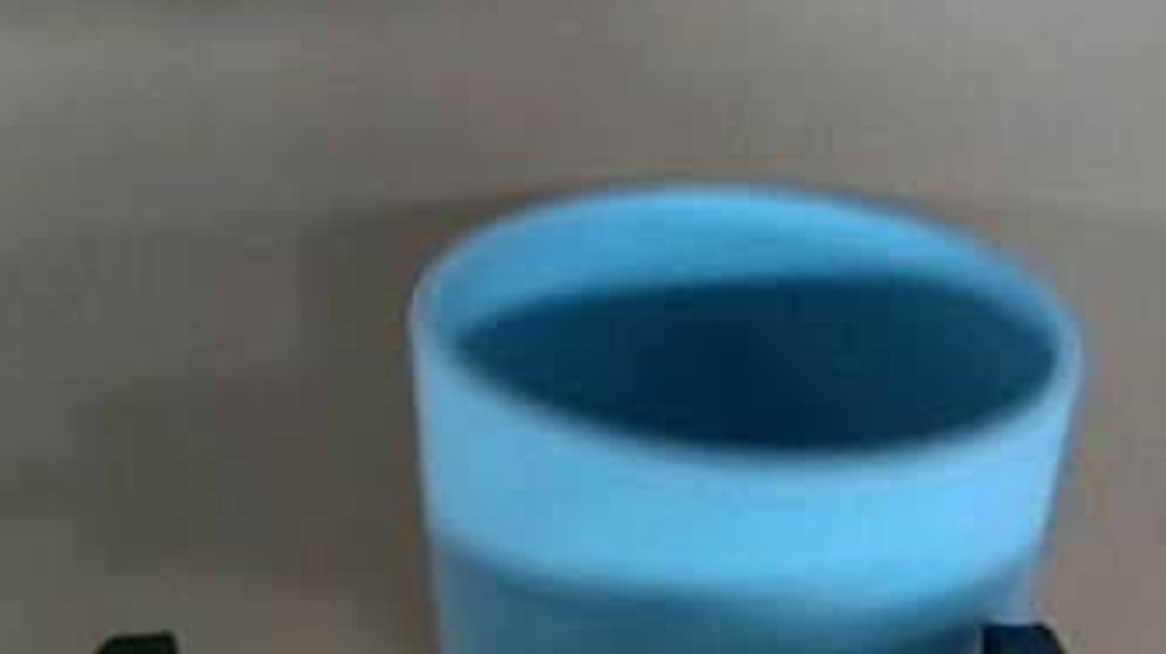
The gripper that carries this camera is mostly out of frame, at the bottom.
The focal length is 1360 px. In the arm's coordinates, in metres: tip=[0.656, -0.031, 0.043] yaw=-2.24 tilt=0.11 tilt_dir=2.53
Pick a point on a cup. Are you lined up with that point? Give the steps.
Cup: at (723, 627)
Where the gripper would land: (584, 652)
Error right in the image ≈ 0.016 m
Error up in the image ≈ 0.015 m
Image right, in the arm's axes = (cos(yaw), sin(yaw)) = (cos(-2.24), sin(-2.24)) = (-0.620, -0.784)
Image up, in the arm's axes = (-sin(yaw), cos(yaw)) = (0.784, -0.620)
Move = error right × image right + error up × image up = 0.016 × (-0.620, -0.784) + 0.015 × (0.784, -0.620) = (0.002, -0.022) m
New position = tip + move = (0.656, -0.031) + (0.002, -0.022) = (0.658, -0.053) m
Length of the move = √(0.002² + (-0.022)²) = 0.022 m
Lined up (within 0.02 m)? 0.022 ≥ 0.02, so no
